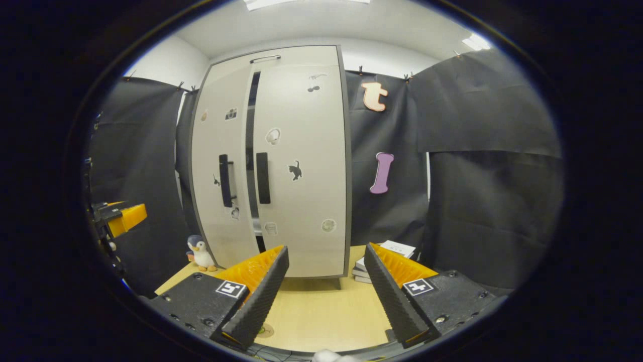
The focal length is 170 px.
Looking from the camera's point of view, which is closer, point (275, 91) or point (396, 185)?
point (275, 91)

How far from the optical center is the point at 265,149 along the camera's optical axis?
1.288ft

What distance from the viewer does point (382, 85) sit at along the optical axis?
914 millimetres

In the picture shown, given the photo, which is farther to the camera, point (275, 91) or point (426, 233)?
point (426, 233)

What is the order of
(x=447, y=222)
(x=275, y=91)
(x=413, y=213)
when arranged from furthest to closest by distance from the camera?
(x=413, y=213)
(x=447, y=222)
(x=275, y=91)

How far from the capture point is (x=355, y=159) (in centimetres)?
99.2

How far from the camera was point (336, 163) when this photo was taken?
0.422m

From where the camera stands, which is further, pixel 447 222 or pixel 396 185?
pixel 396 185

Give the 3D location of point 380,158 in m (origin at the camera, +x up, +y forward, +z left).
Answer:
(0.198, 0.986, -0.379)

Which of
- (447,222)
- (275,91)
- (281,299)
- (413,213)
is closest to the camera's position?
(275,91)

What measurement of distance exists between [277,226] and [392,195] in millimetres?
840

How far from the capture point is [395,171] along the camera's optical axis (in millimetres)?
992

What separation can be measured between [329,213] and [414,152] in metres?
0.873

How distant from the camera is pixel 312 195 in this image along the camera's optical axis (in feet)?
1.408

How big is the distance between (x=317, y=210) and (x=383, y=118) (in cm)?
89.9

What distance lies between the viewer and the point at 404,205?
1.009 m

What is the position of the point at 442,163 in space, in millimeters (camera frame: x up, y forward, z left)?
(139, 728, -693)

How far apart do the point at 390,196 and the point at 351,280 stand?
65.9cm

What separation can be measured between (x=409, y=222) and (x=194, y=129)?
131.4 centimetres

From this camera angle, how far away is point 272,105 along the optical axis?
14.72 inches

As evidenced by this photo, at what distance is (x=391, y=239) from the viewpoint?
1041 mm

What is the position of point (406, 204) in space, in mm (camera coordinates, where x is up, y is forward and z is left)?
(-157, 1006, -589)

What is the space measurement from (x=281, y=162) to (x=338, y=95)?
0.265 meters
